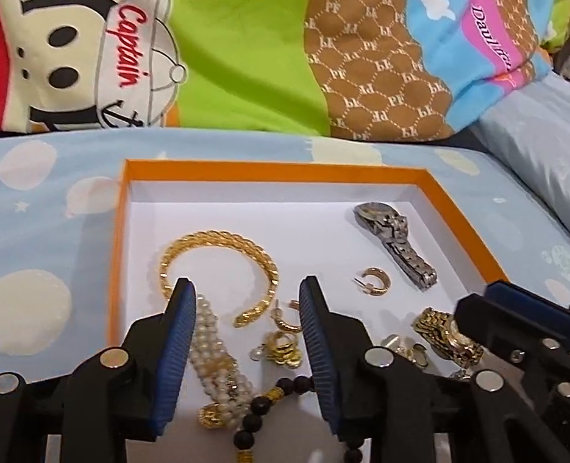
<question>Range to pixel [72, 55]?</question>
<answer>0.242 meters</answer>
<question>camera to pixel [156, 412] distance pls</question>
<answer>0.069 meters</answer>
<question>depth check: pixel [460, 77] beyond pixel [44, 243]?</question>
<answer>Yep</answer>
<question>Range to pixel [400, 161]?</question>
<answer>0.314 meters</answer>
